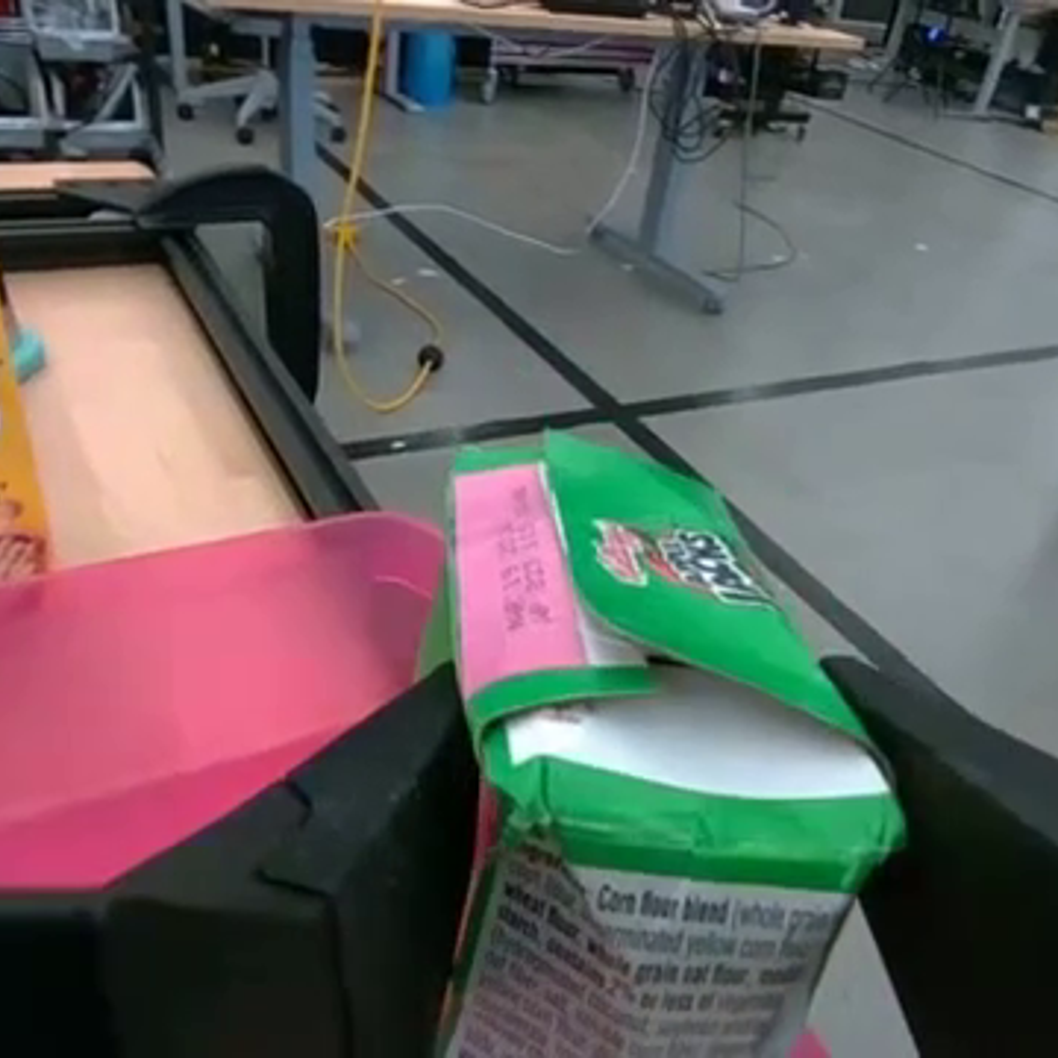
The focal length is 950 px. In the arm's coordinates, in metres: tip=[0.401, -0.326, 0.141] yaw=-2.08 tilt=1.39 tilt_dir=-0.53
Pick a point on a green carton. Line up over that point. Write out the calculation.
Green carton: at (639, 706)
Where the gripper would land: (644, 697)
Offset right in the picture ≈ -0.005 m
Offset up in the picture ≈ -0.019 m
Picture right, in the arm's axes = (cos(yaw), sin(yaw)) = (cos(-2.08), sin(-2.08)) = (-0.487, -0.873)
Picture up, in the arm's axes = (-sin(yaw), cos(yaw)) = (0.873, -0.487)
Move = offset right × picture right + offset up × picture up = -0.005 × (-0.487, -0.873) + (-0.019) × (0.873, -0.487) = (-0.014, 0.014) m
Target = tip + move = (0.401, -0.326) + (-0.014, 0.014) = (0.387, -0.312) m
Distance to move = √((-0.014)² + 0.014²) = 0.01980 m
Lined up before the move (within 0.02 m)? 0.01980 < 0.02, so yes
